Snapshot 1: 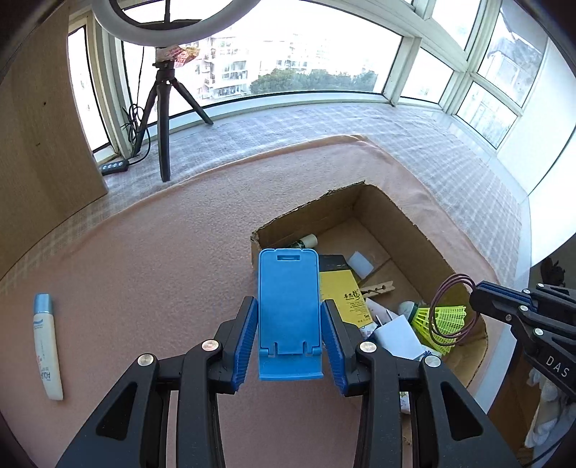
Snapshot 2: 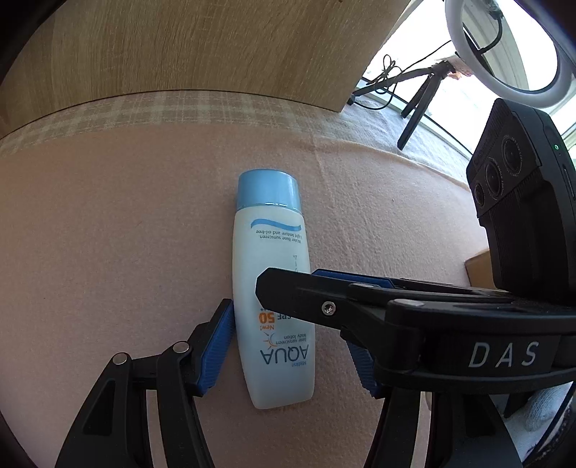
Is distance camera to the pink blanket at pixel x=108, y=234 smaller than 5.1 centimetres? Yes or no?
no
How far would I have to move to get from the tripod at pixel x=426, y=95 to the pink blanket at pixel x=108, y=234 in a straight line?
approx. 44 centimetres
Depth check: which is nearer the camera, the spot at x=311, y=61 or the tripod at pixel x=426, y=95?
the spot at x=311, y=61
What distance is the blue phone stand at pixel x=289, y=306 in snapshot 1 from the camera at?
approx. 12 centimetres
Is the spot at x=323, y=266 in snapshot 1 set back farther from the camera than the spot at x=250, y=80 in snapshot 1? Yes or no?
no
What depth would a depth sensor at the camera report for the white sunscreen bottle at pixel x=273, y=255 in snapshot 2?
approx. 11 centimetres
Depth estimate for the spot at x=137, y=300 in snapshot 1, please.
approx. 20 centimetres
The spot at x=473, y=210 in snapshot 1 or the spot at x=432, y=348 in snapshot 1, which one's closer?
the spot at x=432, y=348 in snapshot 1
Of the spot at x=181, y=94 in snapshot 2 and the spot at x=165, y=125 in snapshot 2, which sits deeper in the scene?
the spot at x=181, y=94 in snapshot 2
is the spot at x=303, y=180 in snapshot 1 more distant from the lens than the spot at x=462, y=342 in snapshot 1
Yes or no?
yes
